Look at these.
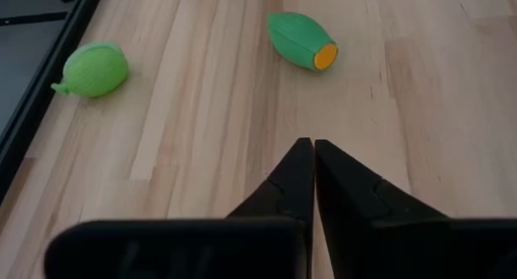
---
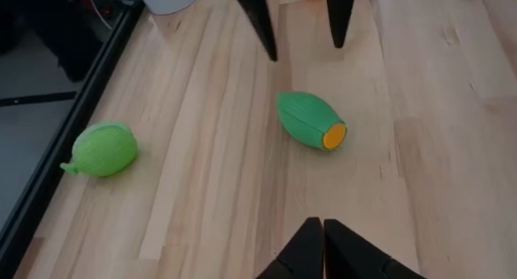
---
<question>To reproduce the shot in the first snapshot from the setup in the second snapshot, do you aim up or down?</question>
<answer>Down</answer>
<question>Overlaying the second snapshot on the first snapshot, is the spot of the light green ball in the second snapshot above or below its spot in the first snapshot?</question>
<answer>Below</answer>
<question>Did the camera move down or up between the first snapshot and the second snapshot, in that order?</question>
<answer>Up</answer>
